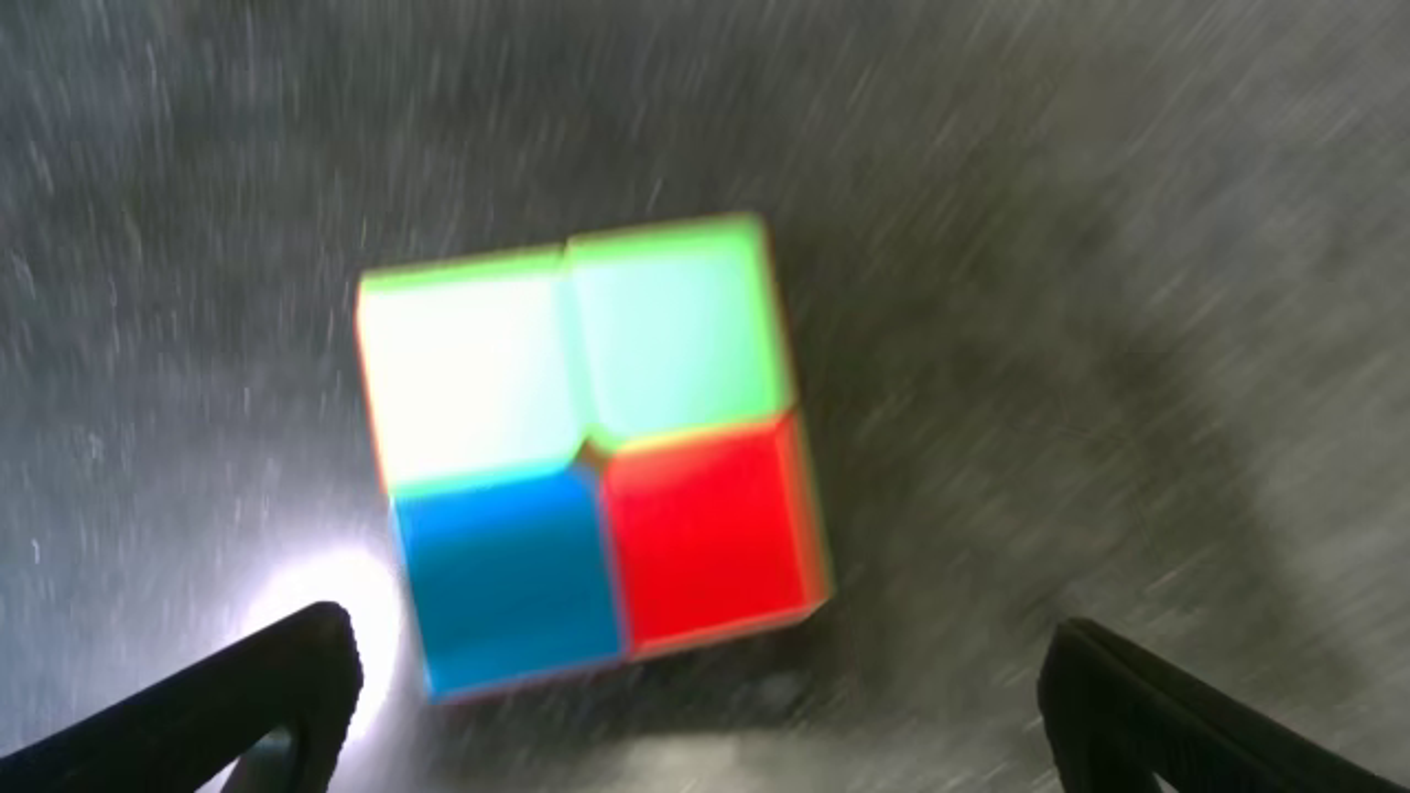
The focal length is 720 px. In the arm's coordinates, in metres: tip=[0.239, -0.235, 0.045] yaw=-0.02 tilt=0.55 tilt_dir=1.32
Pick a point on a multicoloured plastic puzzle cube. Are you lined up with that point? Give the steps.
Multicoloured plastic puzzle cube: pixel (584, 441)
Spot straight below the gripper: (703, 624)
Offset right in the picture ≈ -0.016 m
Offset up in the picture ≈ 0.025 m
Picture right, in the arm's axes = (cos(yaw), sin(yaw)) = (cos(-0.02), sin(-0.02)) = (1.000, -0.020)
Picture up, in the arm's axes = (-sin(yaw), cos(yaw)) = (0.020, 1.000)
Move = offset right × picture right + offset up × picture up = -0.016 × (1.000, -0.020) + 0.025 × (0.020, 1.000) = (-0.015, 0.025) m
New position = tip + move = (0.239, -0.235) + (-0.015, 0.025) = (0.224, -0.210) m
Length of the move = √((-0.015)² + 0.025²) = 0.029 m
Lined up (within 0.02 m)? 0.029 ≥ 0.02, so no
